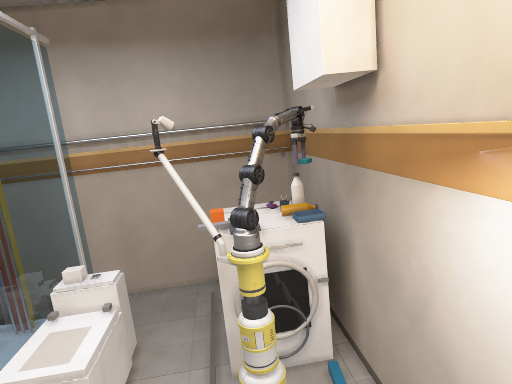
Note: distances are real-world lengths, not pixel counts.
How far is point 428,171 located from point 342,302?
51.15 inches

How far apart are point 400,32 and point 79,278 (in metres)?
2.105

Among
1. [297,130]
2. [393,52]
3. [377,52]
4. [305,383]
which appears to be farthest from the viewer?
[305,383]

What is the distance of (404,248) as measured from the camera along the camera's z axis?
1295 mm

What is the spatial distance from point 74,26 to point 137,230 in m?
1.746

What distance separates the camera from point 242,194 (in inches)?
52.88

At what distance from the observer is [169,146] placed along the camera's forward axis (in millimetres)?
2890

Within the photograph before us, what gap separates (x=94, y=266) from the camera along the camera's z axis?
2.999 meters

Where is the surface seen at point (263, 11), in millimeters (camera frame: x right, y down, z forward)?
(64, -1529, 2816)

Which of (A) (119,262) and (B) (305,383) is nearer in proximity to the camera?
(B) (305,383)

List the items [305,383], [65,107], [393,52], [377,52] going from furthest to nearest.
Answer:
1. [65,107]
2. [305,383]
3. [377,52]
4. [393,52]

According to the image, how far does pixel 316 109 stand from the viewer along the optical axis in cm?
216.6

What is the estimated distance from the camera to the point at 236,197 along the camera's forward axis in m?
3.051

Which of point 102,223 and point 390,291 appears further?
point 102,223

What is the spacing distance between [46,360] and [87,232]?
5.065 feet

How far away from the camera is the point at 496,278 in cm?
86.3

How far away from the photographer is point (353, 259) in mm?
1843

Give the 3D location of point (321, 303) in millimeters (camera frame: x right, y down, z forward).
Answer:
(371, 632, 1885)

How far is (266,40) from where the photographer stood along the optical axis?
2.859 metres

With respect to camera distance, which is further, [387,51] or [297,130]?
[297,130]

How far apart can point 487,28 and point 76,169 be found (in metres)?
2.918

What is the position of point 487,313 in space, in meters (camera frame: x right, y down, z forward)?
(0.633, 0.332, 0.909)

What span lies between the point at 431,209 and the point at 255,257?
650 millimetres
